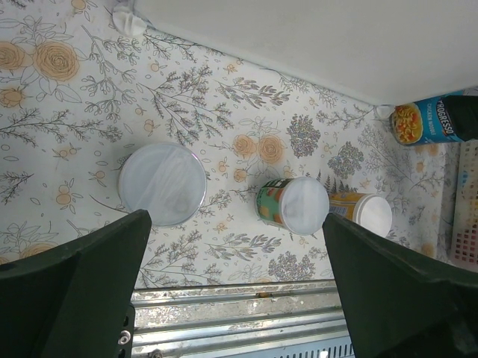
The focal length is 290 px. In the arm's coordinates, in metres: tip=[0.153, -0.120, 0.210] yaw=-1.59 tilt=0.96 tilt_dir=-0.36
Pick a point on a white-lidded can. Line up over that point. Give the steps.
White-lidded can: pixel (161, 180)
Where the gripper would land: (177, 204)
Error right in the picture ≈ -0.014 m
Error up in the picture ≈ 0.021 m
Picture right, in the arm's axes = (cos(yaw), sin(yaw)) = (cos(-1.59), sin(-1.59)) = (-0.019, -1.000)
Picture up, in the arm's axes = (-sin(yaw), cos(yaw)) = (1.000, -0.019)
Move = error right × picture right + error up × picture up = -0.014 × (-0.019, -1.000) + 0.021 × (1.000, -0.019) = (0.021, 0.014) m
New position = tip + move = (0.153, -0.120) + (0.021, 0.014) = (0.174, -0.106) m
Length of the move = √(0.021² + 0.014²) = 0.025 m
Lined up before the move (within 0.02 m)? 0.025 ≥ 0.02, so no
